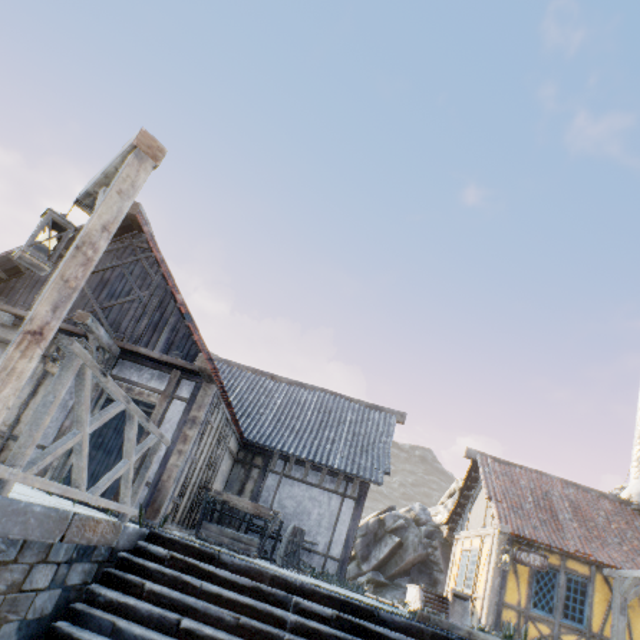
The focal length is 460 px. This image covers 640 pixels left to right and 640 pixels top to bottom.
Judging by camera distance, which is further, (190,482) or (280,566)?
(280,566)

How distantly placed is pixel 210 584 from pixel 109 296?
6.66 meters

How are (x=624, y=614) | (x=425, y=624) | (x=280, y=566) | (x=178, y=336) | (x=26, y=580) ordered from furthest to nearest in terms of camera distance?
(x=624, y=614)
(x=280, y=566)
(x=178, y=336)
(x=425, y=624)
(x=26, y=580)

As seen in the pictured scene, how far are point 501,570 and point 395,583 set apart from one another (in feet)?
28.8

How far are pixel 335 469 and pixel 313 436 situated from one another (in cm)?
144

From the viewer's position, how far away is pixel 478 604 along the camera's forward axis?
1293cm

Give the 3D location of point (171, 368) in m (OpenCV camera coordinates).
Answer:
(-3.11, 1.04, 9.36)

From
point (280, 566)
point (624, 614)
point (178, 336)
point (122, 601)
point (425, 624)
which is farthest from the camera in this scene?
point (624, 614)

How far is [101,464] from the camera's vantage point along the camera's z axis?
13.7 metres

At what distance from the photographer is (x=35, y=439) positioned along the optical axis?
126 inches

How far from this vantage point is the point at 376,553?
21057 millimetres

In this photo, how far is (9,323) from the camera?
3.17m

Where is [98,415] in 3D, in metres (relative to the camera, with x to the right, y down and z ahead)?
(-2.07, 0.90, 4.10)

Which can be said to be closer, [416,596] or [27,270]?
[27,270]

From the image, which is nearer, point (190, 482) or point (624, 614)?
point (190, 482)

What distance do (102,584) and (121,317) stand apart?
5809 mm

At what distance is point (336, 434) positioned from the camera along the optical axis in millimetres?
14461

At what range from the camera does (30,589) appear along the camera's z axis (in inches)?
146

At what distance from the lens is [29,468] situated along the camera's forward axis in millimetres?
3231

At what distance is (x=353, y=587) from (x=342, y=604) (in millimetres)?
7109

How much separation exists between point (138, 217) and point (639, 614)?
667 inches

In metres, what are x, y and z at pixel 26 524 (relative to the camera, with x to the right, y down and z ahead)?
(-2.27, 1.59, 3.29)

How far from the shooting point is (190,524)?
10411mm
